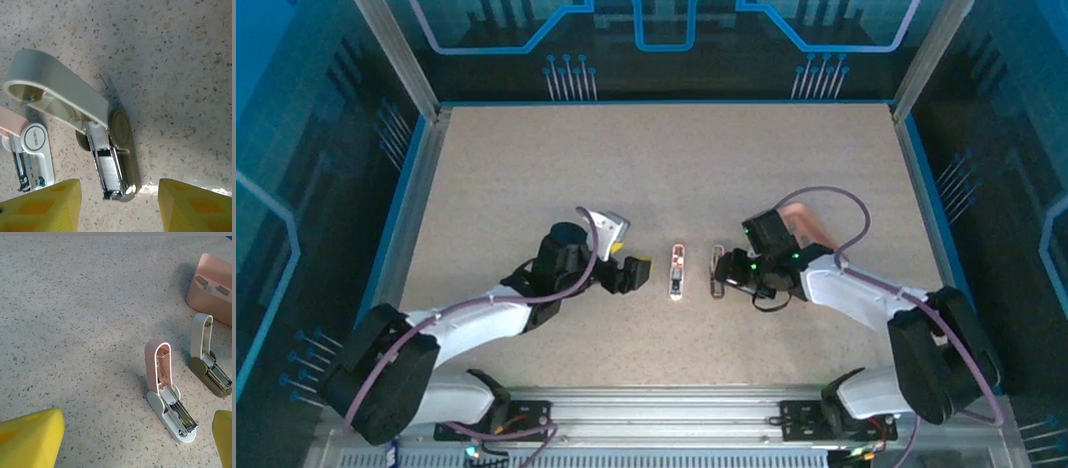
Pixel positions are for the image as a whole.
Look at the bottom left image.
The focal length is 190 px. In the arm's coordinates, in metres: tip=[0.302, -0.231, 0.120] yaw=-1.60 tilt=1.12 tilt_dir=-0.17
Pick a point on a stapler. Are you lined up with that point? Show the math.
Stapler: at (170, 402)
Going straight down, the gripper lands at: (106, 452)
Gap right in the picture ≈ 0.061 m
Gap up in the picture ≈ 0.049 m
Picture right, in the arm's axes = (cos(yaw), sin(yaw)) = (cos(-1.60), sin(-1.60)) = (-0.029, -1.000)
Picture up, in the arm's axes = (-sin(yaw), cos(yaw)) = (1.000, -0.029)
Move = gap right × picture right + gap up × picture up = 0.061 × (-0.029, -1.000) + 0.049 × (1.000, -0.029) = (0.047, -0.062) m
Target = tip + move = (0.302, -0.231) + (0.047, -0.062) = (0.349, -0.293) m
Length of the move = √(0.047² + (-0.062)²) = 0.078 m
Lined up (within 0.02 m)? 0.078 ≥ 0.02, so no
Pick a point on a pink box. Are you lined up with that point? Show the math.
Pink box: at (231, 306)
Going straight down, the gripper lands at: (106, 452)
Gap right in the picture ≈ 0.168 m
Gap up in the picture ≈ 0.205 m
Picture right, in the arm's axes = (cos(yaw), sin(yaw)) = (cos(-1.60), sin(-1.60)) = (-0.029, -1.000)
Picture up, in the arm's axes = (-sin(yaw), cos(yaw)) = (1.000, -0.029)
Move = gap right × picture right + gap up × picture up = 0.168 × (-0.029, -1.000) + 0.205 × (1.000, -0.029) = (0.200, -0.174) m
Target = tip + move = (0.302, -0.231) + (0.200, -0.174) = (0.502, -0.405) m
Length of the move = √(0.200² + (-0.174)²) = 0.265 m
Lined up (within 0.02 m)? 0.265 ≥ 0.02, so no
